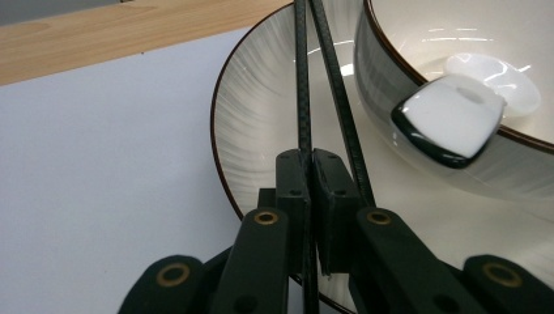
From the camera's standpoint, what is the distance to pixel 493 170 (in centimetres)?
7.8

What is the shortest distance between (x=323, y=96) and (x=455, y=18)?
2.73 inches

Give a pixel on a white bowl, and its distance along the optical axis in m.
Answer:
[405, 72], 0.078 m

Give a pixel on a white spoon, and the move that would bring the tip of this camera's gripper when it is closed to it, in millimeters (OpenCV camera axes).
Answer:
[456,111], offset (26, -17, -57)

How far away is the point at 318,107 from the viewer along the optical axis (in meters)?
0.153

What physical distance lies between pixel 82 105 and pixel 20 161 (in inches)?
1.66

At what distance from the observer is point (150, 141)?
0.152m

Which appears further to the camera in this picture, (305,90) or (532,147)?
(305,90)

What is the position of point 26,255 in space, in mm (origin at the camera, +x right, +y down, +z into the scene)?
(-110, 43, 123)

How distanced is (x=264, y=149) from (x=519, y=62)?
12.6 centimetres

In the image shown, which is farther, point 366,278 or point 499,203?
point 499,203

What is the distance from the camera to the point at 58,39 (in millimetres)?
220

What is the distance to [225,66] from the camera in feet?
0.440

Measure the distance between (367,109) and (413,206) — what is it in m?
0.057

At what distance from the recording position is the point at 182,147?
0.151 metres

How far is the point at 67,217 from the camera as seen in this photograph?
132mm

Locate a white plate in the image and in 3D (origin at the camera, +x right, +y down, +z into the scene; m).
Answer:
(261, 111), at (-0.008, -0.023, 0.145)

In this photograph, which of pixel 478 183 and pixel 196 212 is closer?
pixel 478 183

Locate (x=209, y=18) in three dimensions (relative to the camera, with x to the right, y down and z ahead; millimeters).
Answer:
(-56, -114, 233)

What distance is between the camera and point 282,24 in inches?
6.18
